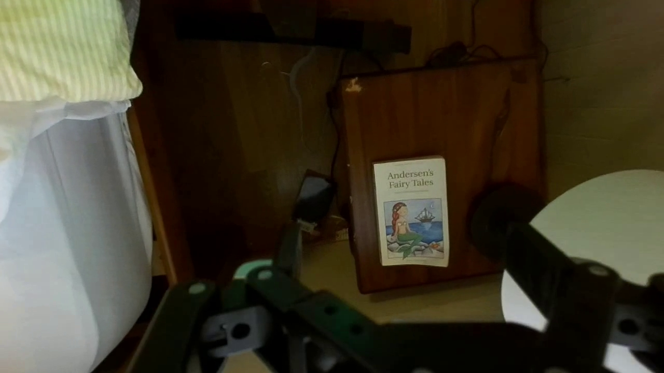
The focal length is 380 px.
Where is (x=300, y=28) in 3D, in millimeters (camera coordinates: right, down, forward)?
(-92, -429, 1015)

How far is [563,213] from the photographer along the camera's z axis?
425 millimetres

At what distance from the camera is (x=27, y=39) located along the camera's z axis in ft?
1.256

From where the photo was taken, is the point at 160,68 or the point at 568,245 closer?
the point at 568,245

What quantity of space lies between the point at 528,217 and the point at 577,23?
65.3cm

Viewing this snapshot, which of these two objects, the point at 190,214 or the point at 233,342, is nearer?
the point at 233,342

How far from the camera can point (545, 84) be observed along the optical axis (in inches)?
45.76

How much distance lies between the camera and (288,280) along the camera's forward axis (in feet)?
0.370

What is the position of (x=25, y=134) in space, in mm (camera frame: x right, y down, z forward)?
(-335, -59, 414)

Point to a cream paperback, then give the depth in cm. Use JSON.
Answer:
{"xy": [412, 211], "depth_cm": 69.8}

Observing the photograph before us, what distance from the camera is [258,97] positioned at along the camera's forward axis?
46.07 inches

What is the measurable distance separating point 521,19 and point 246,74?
33.74 inches

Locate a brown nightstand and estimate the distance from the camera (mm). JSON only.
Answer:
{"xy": [441, 113], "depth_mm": 693}

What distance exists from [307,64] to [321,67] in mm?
43

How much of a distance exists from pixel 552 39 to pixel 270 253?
3.547 ft

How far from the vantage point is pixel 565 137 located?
1.110m

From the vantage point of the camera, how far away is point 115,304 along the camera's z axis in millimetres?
564

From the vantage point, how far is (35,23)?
0.385 m

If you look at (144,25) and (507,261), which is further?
(144,25)
